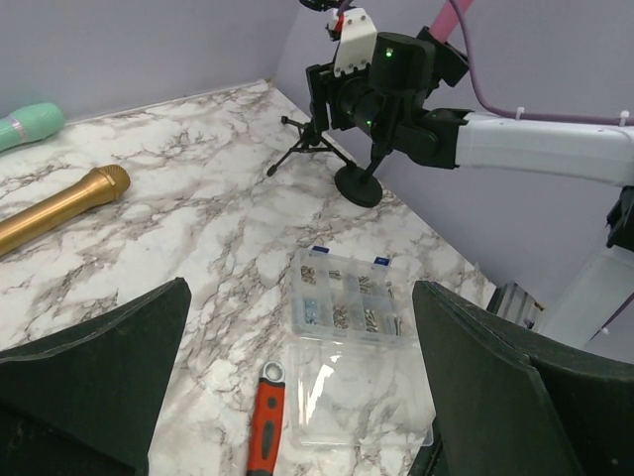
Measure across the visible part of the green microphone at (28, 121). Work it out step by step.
Real size ≈ 4.7 cm
Endpoints: (24, 107), (34, 141)
Size in pixels = sqrt((34 - 24)^2 + (141 - 107)^2) = 35 px
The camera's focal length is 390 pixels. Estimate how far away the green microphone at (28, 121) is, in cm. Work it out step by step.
Depth = focal length * real size / size in pixels = 390 * 4.7 / 35 = 52.4 cm
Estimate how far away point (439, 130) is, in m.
0.448
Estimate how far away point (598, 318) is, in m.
0.464
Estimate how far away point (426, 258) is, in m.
0.785
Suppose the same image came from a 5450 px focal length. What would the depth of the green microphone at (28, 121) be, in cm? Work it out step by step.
Depth = focal length * real size / size in pixels = 5450 * 4.7 / 35 = 731.9 cm
